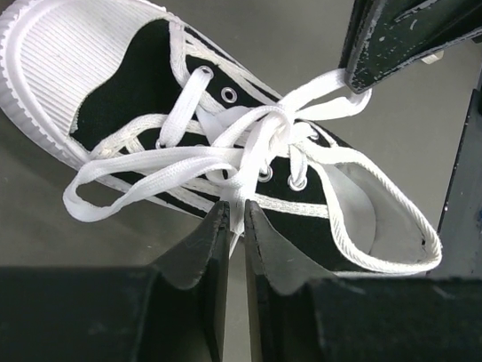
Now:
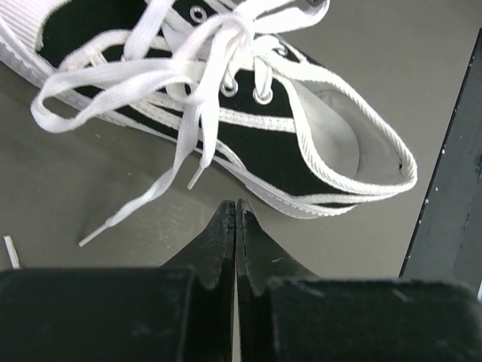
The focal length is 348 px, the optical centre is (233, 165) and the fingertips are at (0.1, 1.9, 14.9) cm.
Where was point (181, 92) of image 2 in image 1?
[219, 177]
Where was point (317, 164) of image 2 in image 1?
[348, 247]
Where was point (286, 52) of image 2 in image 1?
[317, 136]
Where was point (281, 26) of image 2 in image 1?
[323, 115]
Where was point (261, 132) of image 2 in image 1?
[294, 218]
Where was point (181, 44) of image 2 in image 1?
[221, 130]
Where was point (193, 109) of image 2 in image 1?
[231, 194]
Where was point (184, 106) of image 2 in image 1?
[220, 190]
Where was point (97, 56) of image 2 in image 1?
[132, 140]
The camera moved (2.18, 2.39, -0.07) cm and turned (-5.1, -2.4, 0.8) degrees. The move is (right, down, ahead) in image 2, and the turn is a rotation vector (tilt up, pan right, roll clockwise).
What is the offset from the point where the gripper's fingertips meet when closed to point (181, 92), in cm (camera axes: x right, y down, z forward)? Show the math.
In image 1: (219, 177)
Lens distortion: small
With the camera's turn undone = (219, 177) rotated by (5.1, 2.4, -0.8) degrees = (234, 146)
Parallax in y = 146 - 92 = 54 px
Pixels from centre = 146 - 165 = -19 px
Depth = (focal length * move down - pixels from centre * move ahead) / parallax = (348 * 2.39 - (-19) * (-0.07)) / 54 = (831.72 - 1.33) / 54 = 830.39 / 54 = 15.4 cm
Right of the camera = (x - centre x) * depth / focal length = (181 - 233) * 15.4 / 348 = -2.3 cm
Down from the camera = (y - centre y) * depth / focal length = (92 - 165) * 15.4 / 348 = -3.2 cm
From the fingertips = (right, down, depth) - fingertips = (-2.3, -3.2, 15.4) - (0.1, 1.9, 14.9) = (-2.4, -5.1, 0.5) cm
Between the fingers? no
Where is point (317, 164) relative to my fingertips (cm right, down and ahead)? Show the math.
In image 1: (348, 247)
Lens distortion: small
With the camera's turn undone = (348, 247) rotated by (5.1, 2.4, -0.8) degrees = (363, 214)
Parallax in y = 214 - 164 = 50 px
Pixels from centre = 214 - 165 = 49 px
Depth = (focal length * move down - pixels from centre * move ahead) / parallax = (348 * 2.39 - 49 * (-0.07)) / 50 = (831.72 - (-3.43)) / 50 = 835.15 / 50 = 16.7 cm
Right of the camera = (x - centre x) * depth / focal length = (317 - 233) * 16.7 / 348 = 4.0 cm
Down from the camera = (y - centre y) * depth / focal length = (164 - 165) * 16.7 / 348 = 0.0 cm
From the fingertips = (right, down, depth) - fingertips = (4.0, 0.0, 16.7) - (0.1, 1.9, 14.9) = (3.9, -1.9, 1.8) cm
Between the fingers? no
